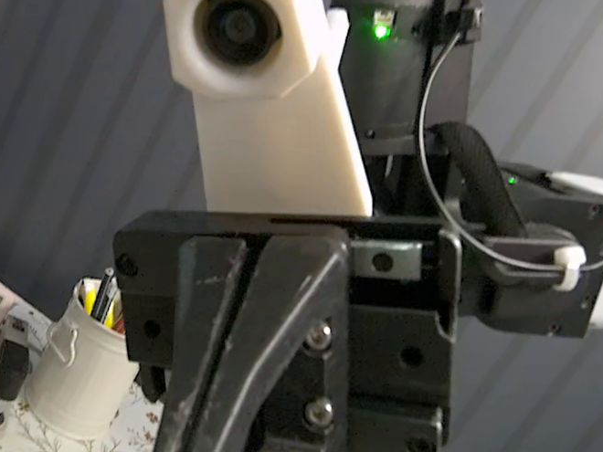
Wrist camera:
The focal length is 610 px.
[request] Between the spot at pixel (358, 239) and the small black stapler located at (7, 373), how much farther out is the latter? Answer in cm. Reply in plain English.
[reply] It's 29 centimeters farther away.
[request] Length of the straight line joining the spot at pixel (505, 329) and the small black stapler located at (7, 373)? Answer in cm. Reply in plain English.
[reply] Roughly 40 centimeters.
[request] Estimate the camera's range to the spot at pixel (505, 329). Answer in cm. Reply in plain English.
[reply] It's about 28 centimeters away.
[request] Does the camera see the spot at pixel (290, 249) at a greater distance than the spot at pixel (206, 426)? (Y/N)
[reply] Y
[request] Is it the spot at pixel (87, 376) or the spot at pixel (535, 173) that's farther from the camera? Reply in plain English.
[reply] The spot at pixel (87, 376) sits farther back.
